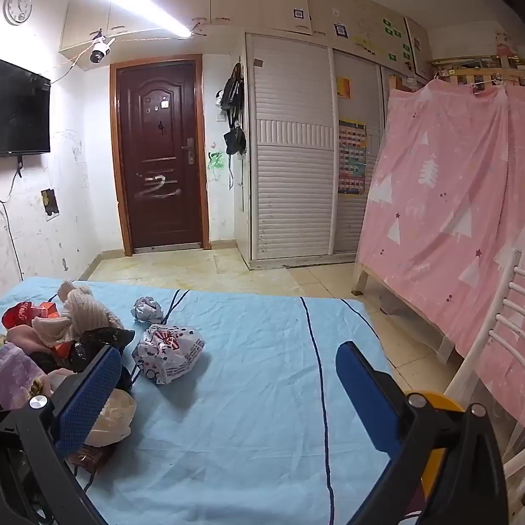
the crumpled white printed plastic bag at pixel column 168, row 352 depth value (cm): 20.1
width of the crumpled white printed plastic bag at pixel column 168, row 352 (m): 0.051
